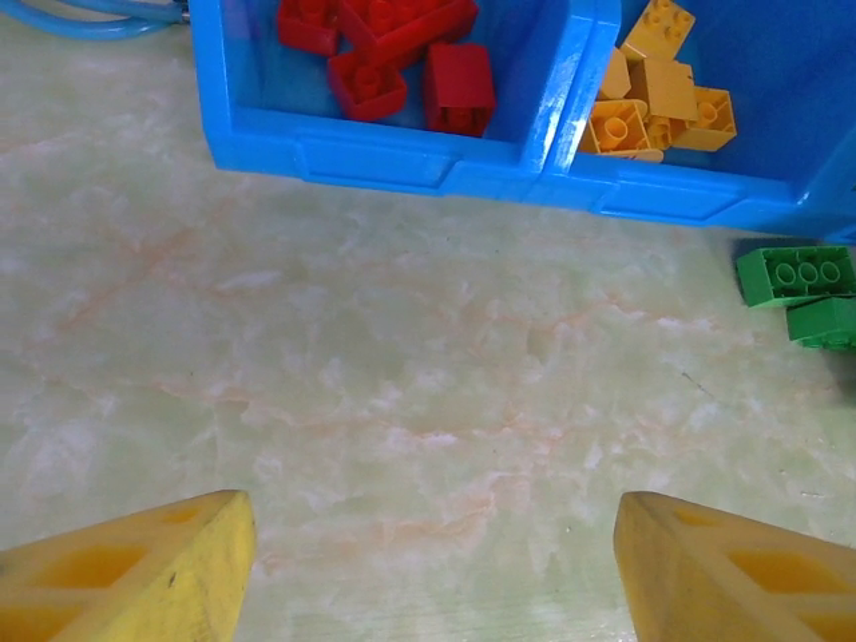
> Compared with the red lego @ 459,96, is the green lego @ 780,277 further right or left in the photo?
right
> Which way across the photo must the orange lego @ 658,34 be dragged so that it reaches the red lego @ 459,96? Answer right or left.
left
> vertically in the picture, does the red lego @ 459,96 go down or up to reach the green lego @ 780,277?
down
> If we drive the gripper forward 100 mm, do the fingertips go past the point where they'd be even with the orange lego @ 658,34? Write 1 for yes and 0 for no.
0
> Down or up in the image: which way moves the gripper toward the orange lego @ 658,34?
up
